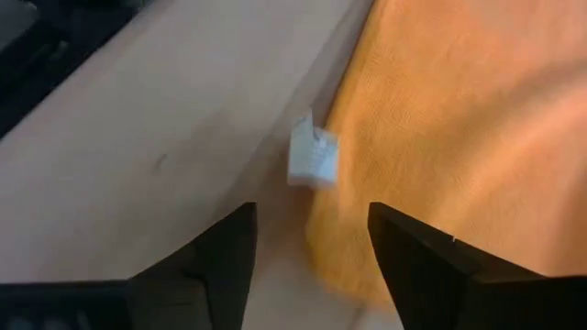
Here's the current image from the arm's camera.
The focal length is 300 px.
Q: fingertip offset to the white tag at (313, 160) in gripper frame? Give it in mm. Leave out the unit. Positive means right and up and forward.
(-3, +19, +5)
